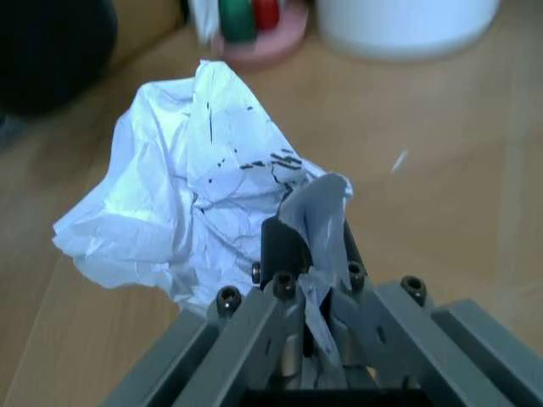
Relative to the camera, the point at column 86, row 330 sits at a depth of 11.0 in.
In terms of distance to the camera, between the point at column 461, row 156 and the point at column 432, row 234 the larger belongs to the point at column 461, row 156.
The camera is separated from the point at column 334, row 26 by 20.7 in.
The camera sees the point at column 455, row 147 at a depth of 13.7 in.
